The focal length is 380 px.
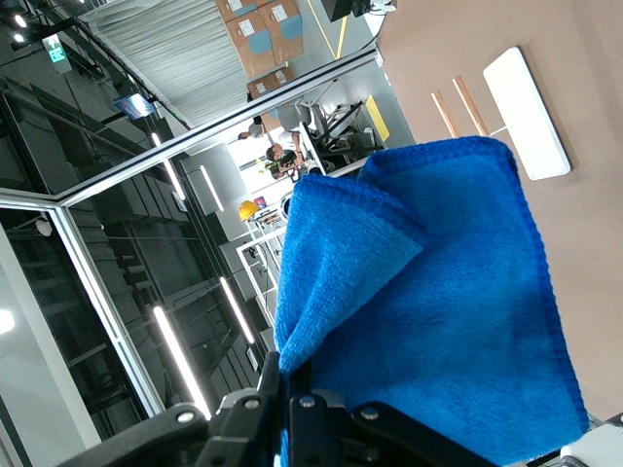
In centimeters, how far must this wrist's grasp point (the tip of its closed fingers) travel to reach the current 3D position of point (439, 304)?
7.2

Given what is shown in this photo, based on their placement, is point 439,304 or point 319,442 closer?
point 319,442

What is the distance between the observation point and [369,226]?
146mm

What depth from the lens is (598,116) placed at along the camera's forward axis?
1.788 ft

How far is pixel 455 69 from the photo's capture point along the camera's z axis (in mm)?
840

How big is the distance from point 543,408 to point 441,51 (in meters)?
0.881

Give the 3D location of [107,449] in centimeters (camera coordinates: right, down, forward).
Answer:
(-5.3, 5.5, 9.5)

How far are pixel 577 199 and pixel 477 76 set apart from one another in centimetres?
31.9

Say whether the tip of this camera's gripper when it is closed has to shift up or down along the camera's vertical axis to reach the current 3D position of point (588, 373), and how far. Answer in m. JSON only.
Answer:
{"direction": "down", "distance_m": 0.244}

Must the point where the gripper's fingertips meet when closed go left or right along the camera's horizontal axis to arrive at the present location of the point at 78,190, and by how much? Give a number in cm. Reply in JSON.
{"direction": "left", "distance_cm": 77.9}

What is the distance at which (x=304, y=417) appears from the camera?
0.355 feet

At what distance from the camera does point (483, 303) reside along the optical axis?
0.167 metres

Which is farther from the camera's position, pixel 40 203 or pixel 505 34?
pixel 40 203

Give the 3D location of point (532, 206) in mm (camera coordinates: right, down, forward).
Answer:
(450, -58, 769)

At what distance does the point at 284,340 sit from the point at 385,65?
1.232 meters

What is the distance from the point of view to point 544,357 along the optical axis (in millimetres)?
164

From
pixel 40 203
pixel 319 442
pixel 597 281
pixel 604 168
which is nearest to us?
pixel 319 442

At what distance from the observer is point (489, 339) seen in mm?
166

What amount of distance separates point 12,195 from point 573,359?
154.5 centimetres

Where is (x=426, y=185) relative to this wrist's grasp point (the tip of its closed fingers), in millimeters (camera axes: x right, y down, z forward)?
(62, -82, 8)

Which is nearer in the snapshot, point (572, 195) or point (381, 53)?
point (572, 195)

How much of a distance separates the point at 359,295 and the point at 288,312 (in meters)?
0.029

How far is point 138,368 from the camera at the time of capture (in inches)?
52.41

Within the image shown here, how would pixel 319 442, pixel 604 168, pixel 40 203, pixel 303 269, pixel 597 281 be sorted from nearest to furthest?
pixel 319 442
pixel 303 269
pixel 604 168
pixel 597 281
pixel 40 203

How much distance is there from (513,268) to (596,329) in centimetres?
75.2

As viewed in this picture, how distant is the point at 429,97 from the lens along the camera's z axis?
39.67 inches

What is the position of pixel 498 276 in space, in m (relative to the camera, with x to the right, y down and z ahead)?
(0.083, 0.019, 0.168)
